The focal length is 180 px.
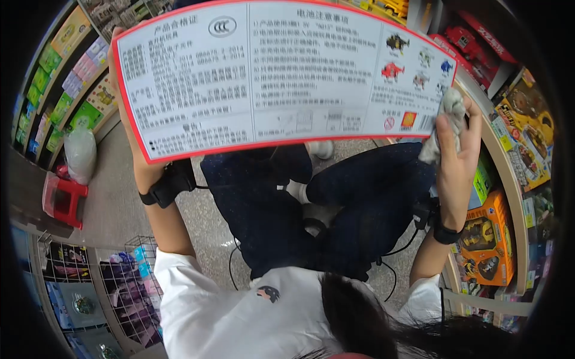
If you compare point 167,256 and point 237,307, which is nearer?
point 237,307

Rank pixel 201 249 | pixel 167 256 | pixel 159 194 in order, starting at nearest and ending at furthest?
pixel 159 194, pixel 167 256, pixel 201 249

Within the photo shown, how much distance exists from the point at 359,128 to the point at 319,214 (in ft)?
1.777

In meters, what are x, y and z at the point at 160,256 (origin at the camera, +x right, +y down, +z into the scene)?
(-0.221, 0.139, 0.244)

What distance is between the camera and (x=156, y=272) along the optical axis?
0.226 meters

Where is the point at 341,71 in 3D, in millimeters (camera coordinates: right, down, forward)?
(35, -67, 98)

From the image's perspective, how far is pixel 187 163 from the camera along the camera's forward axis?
0.241 m

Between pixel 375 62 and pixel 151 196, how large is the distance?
267mm

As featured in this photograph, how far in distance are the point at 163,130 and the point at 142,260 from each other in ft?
2.103

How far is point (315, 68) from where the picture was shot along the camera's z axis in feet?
0.312

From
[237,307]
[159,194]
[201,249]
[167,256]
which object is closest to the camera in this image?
[159,194]

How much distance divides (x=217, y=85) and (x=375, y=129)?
0.394ft

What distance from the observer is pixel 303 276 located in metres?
0.334

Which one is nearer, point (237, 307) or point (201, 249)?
point (237, 307)

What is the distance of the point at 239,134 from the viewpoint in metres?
0.115

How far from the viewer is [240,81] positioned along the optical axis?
0.302ft

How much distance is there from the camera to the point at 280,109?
109 mm

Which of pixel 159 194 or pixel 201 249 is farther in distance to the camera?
pixel 201 249

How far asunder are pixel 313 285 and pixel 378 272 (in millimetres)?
405

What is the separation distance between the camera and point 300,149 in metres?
0.471

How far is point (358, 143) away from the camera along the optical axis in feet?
2.352

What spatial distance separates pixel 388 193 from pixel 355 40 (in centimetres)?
33.3

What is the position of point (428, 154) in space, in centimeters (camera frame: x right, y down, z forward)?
(15.5, -2.4, 15.5)
